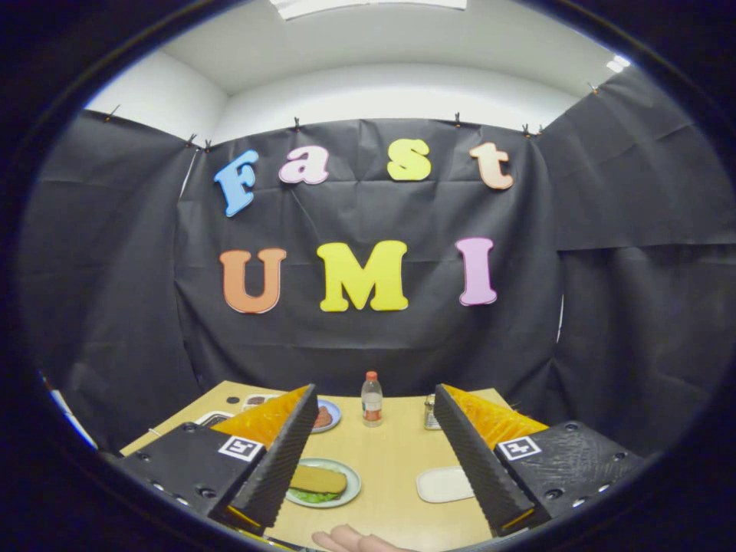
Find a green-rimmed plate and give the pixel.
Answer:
(353, 484)

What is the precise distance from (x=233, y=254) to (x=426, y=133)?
1.122 meters

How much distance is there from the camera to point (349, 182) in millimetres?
1000

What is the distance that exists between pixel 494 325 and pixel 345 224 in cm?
80.6

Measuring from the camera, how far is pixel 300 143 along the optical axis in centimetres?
101.6

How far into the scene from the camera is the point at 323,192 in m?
1.000

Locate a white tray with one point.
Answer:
(445, 484)

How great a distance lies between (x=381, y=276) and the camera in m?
0.985

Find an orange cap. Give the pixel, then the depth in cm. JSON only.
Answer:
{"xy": [371, 376], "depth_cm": 63.2}

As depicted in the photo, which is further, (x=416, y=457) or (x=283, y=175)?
(x=283, y=175)

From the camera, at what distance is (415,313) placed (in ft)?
3.182

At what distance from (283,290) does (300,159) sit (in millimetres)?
706

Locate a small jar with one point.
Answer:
(428, 413)

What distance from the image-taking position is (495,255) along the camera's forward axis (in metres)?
0.943

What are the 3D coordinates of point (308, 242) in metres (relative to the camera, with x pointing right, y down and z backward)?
(-0.247, -0.159, -0.999)

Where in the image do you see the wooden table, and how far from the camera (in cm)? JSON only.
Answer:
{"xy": [389, 452], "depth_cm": 49.8}

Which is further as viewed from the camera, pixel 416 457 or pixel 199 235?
pixel 199 235

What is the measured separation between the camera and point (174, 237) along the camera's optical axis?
95.3 centimetres

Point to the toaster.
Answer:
(215, 418)

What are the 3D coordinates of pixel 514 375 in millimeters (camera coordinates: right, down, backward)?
(683, 534, -916)

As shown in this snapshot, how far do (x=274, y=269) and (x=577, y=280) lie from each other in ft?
4.340

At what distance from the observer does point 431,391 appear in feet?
3.123
